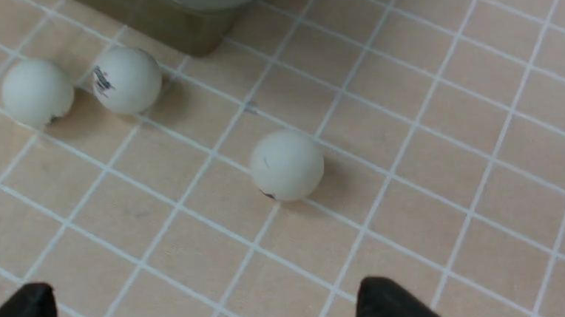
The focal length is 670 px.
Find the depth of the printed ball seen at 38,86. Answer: Depth: 36.8 cm.
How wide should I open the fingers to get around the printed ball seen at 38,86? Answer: Just about 3.9 cm.
